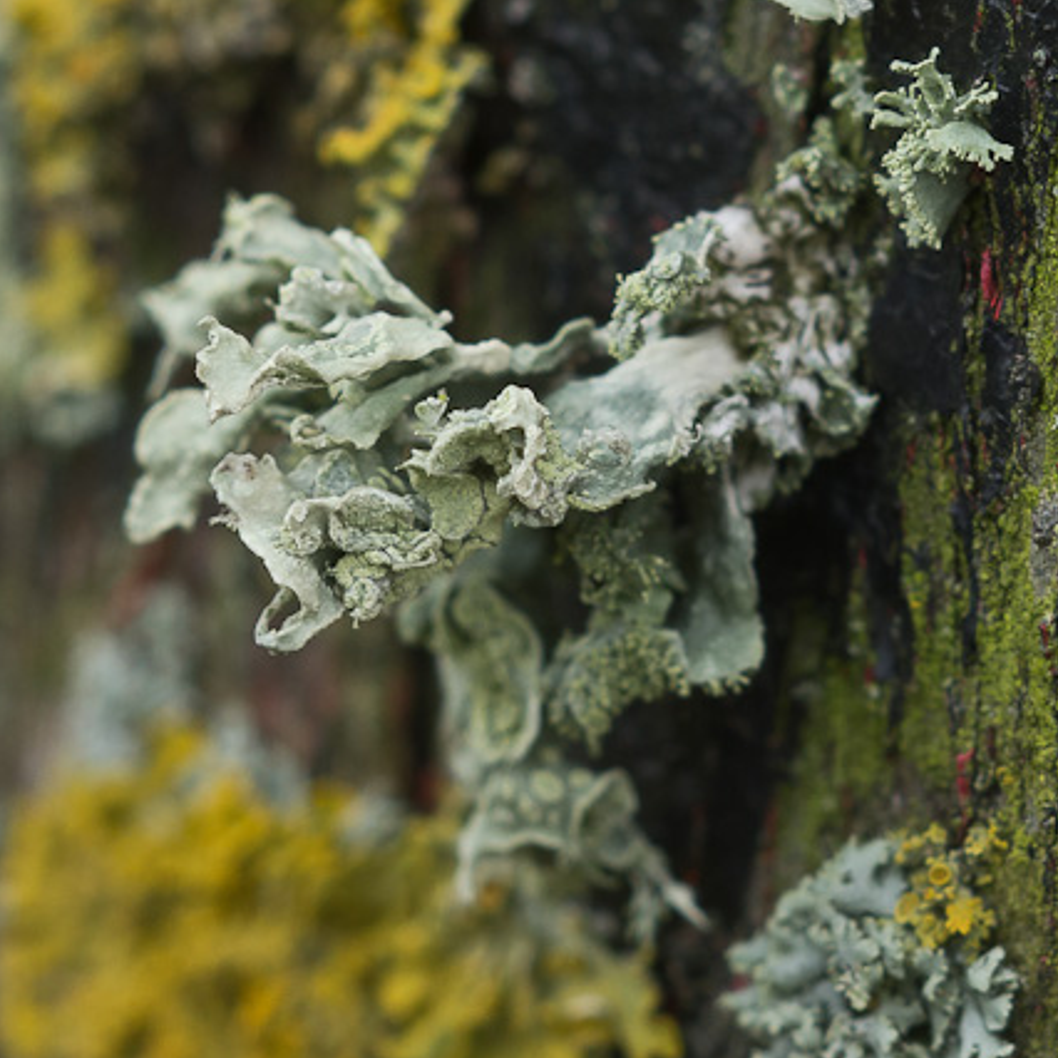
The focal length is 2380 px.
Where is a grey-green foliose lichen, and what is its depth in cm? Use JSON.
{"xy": [497, 465], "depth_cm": 11.3}
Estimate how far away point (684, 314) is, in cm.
12.3
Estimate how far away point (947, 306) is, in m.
0.12
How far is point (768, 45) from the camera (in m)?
0.13
